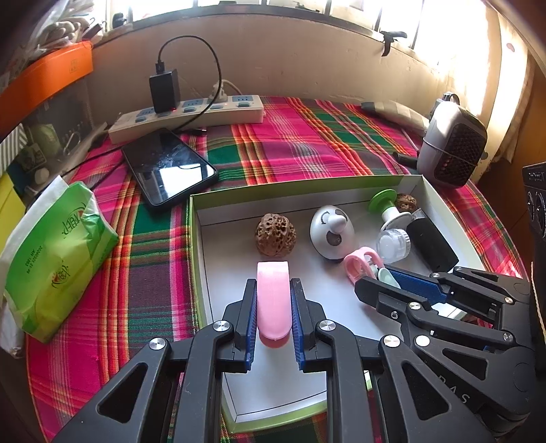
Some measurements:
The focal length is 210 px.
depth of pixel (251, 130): 27.1 centimeters.
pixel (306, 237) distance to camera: 16.7 centimeters.
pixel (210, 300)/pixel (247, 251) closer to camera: Pixel (210, 300).
